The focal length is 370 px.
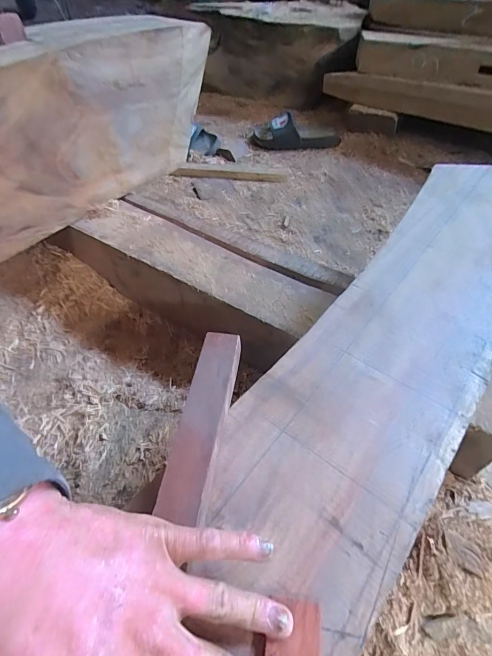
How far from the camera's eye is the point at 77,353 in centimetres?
59.9

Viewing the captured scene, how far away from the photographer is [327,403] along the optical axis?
12.41 inches

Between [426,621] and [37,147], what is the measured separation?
75.9 cm

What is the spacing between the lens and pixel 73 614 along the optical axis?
0.152 meters

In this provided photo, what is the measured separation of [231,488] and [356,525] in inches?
3.58

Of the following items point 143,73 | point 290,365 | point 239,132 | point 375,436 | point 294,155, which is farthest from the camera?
point 239,132

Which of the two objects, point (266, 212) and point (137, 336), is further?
point (266, 212)

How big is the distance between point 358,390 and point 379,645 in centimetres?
25.2

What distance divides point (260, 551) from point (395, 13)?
56.58 inches

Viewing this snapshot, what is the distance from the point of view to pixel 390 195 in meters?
0.919

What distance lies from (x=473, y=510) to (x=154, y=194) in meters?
0.901

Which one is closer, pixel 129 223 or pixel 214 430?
pixel 214 430

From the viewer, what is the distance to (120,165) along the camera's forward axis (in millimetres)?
656

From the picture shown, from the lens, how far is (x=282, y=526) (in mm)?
255

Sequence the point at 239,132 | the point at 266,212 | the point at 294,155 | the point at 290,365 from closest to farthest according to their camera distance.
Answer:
1. the point at 290,365
2. the point at 266,212
3. the point at 294,155
4. the point at 239,132

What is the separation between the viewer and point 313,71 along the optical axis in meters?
1.236

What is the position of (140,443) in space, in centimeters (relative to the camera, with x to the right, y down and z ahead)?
(-12.7, 13.9, 44.1)

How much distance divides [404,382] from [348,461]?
95 millimetres

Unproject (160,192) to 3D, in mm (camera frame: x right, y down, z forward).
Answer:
(-218, -345, 936)

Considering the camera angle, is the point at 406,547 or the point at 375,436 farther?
the point at 375,436

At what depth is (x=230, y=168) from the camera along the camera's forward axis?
1020 millimetres

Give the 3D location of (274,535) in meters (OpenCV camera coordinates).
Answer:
(0.019, 0.143, 0.252)

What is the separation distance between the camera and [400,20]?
1.086m
